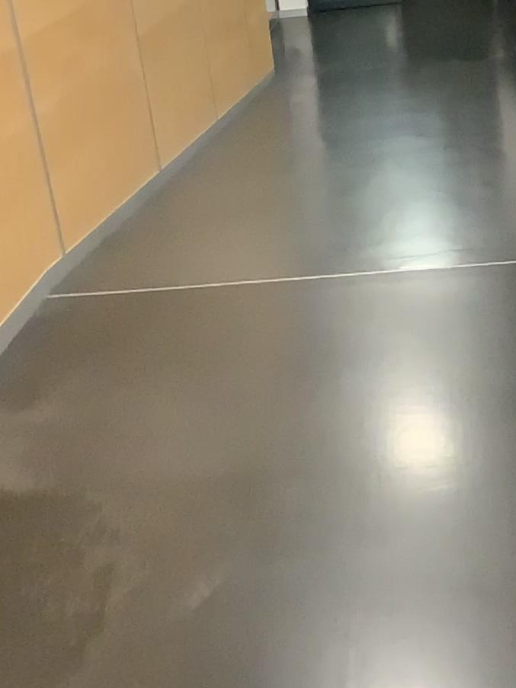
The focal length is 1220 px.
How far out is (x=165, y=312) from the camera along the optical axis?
3.95m

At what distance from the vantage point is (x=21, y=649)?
2385 millimetres

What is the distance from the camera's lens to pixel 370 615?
2333 mm

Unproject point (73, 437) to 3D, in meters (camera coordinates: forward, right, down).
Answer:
(3.19, -0.48, 0.24)

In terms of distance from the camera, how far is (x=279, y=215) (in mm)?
4818

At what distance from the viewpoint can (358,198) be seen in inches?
193

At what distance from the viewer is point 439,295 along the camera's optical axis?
149 inches

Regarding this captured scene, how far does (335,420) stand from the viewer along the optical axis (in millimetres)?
3081

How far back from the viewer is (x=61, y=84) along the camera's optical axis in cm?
456

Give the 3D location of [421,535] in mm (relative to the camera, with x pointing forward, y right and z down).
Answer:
(2559, 346, 404)

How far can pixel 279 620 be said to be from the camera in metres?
2.36

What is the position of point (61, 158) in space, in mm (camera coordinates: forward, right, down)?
(4495, -716, -682)
